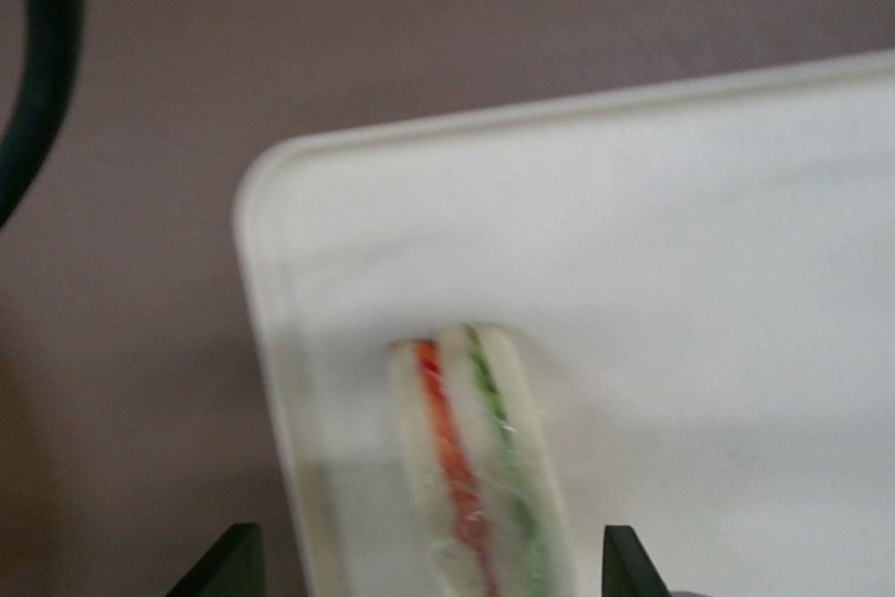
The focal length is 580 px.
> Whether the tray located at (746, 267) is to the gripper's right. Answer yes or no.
yes
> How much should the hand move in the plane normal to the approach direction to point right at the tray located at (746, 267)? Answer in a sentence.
To line the gripper up with the tray located at (746, 267) in its own frame, it should move 11 centimeters to the right and 7 centimeters up.
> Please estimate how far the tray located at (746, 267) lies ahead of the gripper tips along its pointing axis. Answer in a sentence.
Along where the gripper points, the separation between its tips and the tray located at (746, 267) is 7 centimeters.
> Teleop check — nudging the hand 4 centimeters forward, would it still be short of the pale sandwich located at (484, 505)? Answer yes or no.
no
